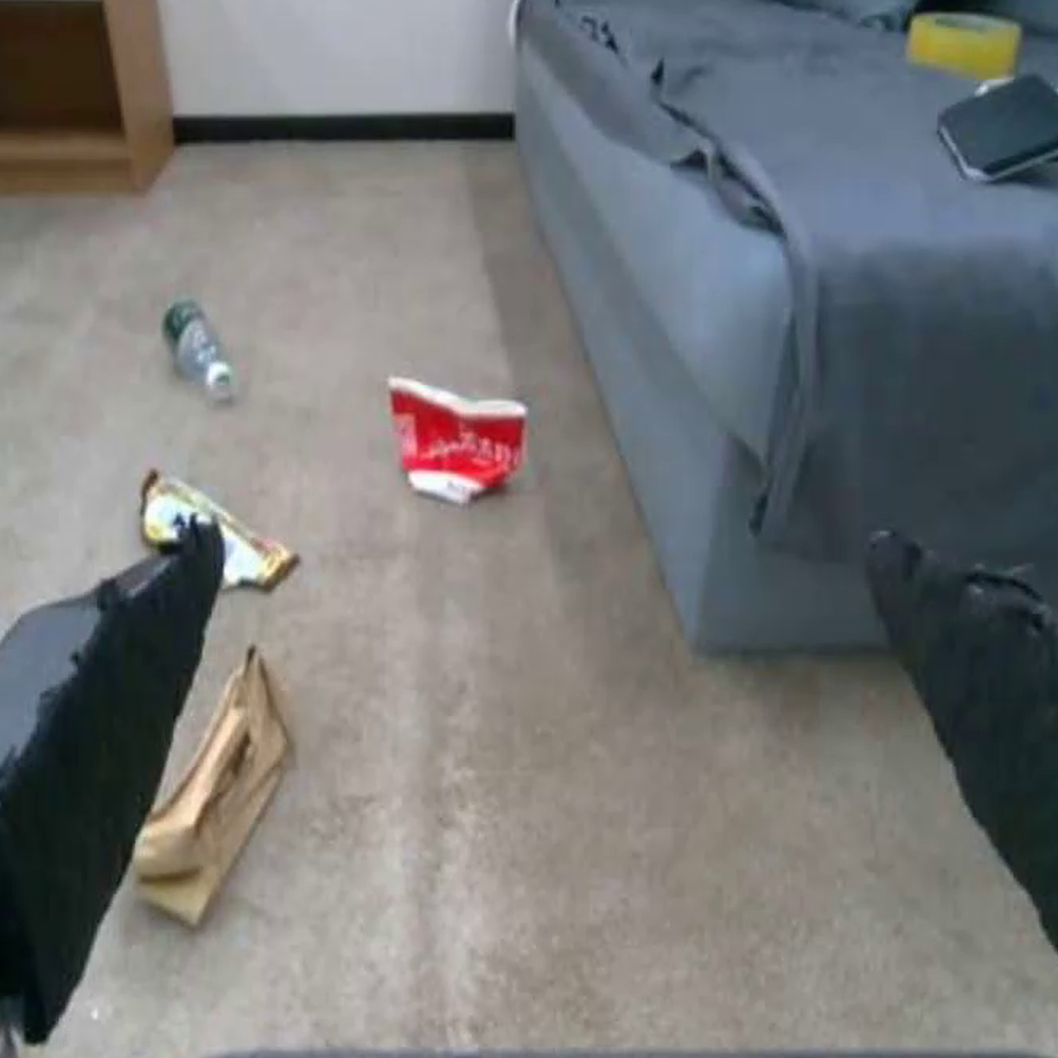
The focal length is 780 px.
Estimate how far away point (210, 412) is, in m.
0.999
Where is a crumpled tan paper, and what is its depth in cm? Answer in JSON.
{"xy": [217, 783], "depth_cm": 52.6}
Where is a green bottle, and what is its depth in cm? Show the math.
Pixel: (196, 346)
Edges: (172, 304), (220, 401)
Apparent size = √((220 − 172)² + (401 − 304)²) = 108 px
Physical size ≈ 14.1 cm
Distance = focal length × physical size / apparent size = 780 × 14.1 / 108 = 101.8 cm
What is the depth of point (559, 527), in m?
0.847
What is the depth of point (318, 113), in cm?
186.1
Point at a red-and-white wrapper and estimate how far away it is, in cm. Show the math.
Pixel: (455, 441)
Edges: (394, 433), (524, 459)
Apparent size = √((524 − 394)² + (459 − 433)²) = 133 px
Physical size ≈ 15.6 cm
Distance = focal length × physical size / apparent size = 780 × 15.6 / 133 = 91.5 cm
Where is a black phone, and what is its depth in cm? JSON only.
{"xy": [1012, 128], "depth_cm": 63.7}
